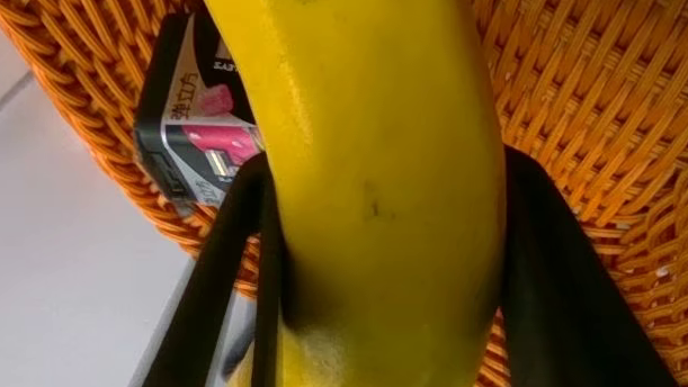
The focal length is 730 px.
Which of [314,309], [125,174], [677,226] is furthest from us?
[125,174]

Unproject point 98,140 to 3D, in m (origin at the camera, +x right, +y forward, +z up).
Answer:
(-0.074, 0.218, 0.016)

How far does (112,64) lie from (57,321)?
0.14 meters

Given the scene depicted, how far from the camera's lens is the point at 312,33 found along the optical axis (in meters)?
0.09

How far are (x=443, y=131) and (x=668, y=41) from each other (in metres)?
0.09

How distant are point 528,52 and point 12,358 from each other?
23.1 centimetres

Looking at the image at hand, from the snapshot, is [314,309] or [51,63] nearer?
[314,309]

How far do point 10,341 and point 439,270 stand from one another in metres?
0.23

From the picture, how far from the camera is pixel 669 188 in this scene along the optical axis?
0.19 m

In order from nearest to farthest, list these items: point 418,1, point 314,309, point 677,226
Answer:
point 418,1
point 314,309
point 677,226

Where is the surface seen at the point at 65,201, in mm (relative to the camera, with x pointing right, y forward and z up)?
(-101, 260, -3)

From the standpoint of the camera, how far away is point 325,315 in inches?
4.21

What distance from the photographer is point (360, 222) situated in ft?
0.32

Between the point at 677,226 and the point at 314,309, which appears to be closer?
the point at 314,309

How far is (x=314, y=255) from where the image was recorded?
0.10 metres

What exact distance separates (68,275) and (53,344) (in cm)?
4.2

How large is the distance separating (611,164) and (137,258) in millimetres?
210

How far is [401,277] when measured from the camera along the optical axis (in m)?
0.10

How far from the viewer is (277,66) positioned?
89 mm

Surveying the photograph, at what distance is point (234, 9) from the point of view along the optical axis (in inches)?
3.48

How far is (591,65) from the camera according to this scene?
17.5cm

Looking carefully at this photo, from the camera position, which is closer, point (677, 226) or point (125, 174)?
point (677, 226)

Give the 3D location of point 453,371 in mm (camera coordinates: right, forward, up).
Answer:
(17, 112, -27)
